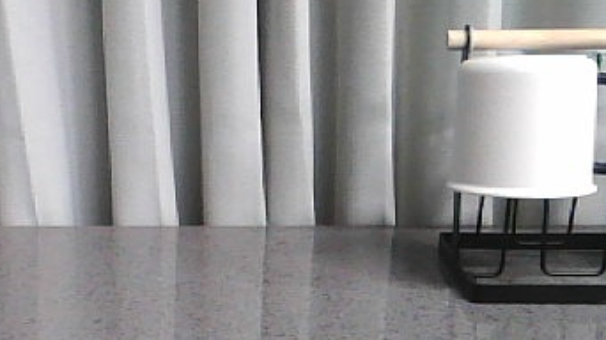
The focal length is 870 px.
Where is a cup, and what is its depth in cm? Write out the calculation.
Location: (527, 105)
Edge pixels: (551, 55), (551, 197)
Apparent span = 197 − 55 = 142 px
True span ≈ 8.6 cm
Depth = focal length × true span ÷ apparent span = 870 × 8.6 ÷ 142 = 52.7 cm
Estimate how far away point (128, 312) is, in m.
0.563
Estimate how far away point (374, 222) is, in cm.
77.5
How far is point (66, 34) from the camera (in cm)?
75.5
